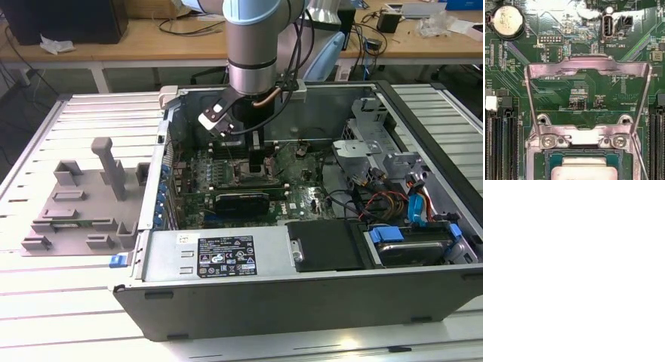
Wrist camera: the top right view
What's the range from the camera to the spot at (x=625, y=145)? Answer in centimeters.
17.8 centimeters
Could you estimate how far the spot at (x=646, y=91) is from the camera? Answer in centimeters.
18.2 centimeters
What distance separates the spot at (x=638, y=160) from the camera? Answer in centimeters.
17.9 centimeters
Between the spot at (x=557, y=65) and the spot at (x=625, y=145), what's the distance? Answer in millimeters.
70 millimeters
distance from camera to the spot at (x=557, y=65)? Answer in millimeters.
180 millimeters
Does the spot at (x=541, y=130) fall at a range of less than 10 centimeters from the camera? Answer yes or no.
no
